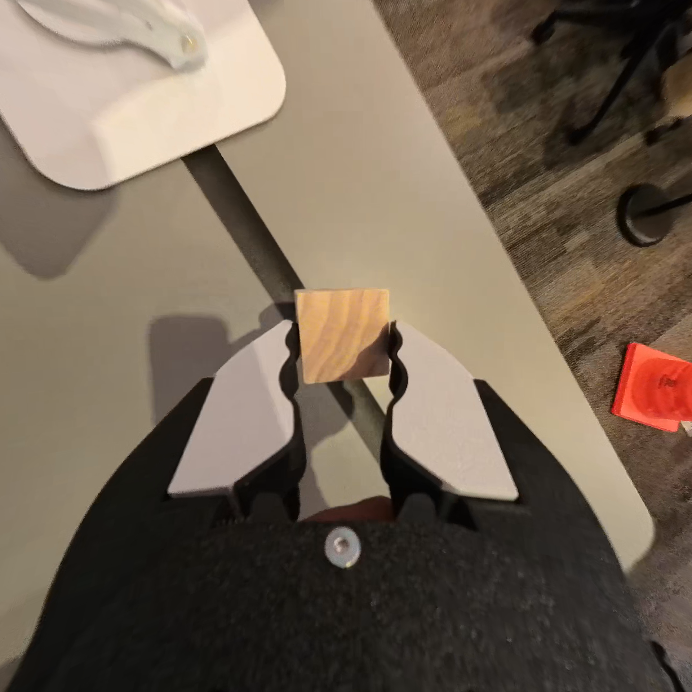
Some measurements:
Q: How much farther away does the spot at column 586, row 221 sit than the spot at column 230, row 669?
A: 108.4 centimeters
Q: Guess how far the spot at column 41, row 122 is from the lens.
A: 17.5 centimeters
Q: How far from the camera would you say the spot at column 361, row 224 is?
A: 21.5 centimeters
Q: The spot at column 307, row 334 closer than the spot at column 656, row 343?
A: yes
